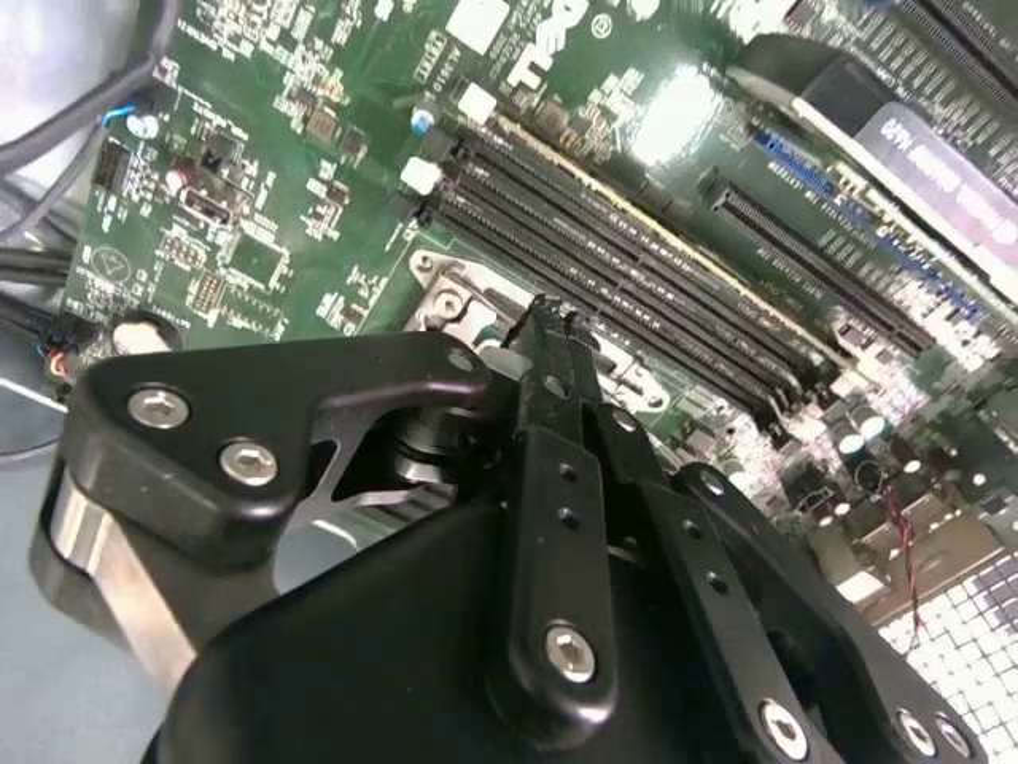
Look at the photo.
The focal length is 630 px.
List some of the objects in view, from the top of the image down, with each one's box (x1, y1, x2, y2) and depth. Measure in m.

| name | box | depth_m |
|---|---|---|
| black cable | [0, 0, 183, 175] | 0.150 |
| green circuit board | [65, 0, 1018, 349] | 0.190 |
| black cable | [0, 124, 108, 244] | 0.146 |
| black cable | [0, 247, 72, 272] | 0.214 |
| black cable | [0, 266, 67, 286] | 0.216 |
| red wire | [48, 352, 67, 379] | 0.201 |
| red wire | [884, 487, 924, 653] | 0.230 |

